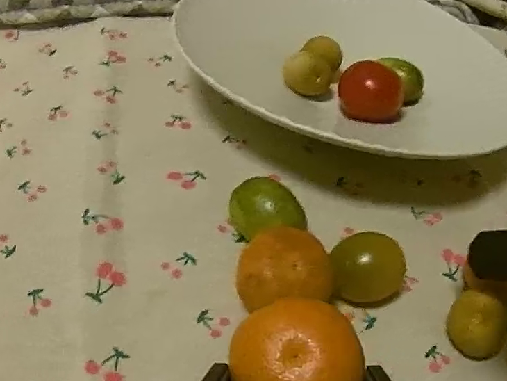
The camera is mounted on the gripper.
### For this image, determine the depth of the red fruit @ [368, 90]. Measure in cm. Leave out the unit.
26.8

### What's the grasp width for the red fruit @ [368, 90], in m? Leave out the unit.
0.036

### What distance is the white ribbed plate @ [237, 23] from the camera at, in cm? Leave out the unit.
29.7

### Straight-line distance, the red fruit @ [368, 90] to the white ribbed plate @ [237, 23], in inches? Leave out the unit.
3.8

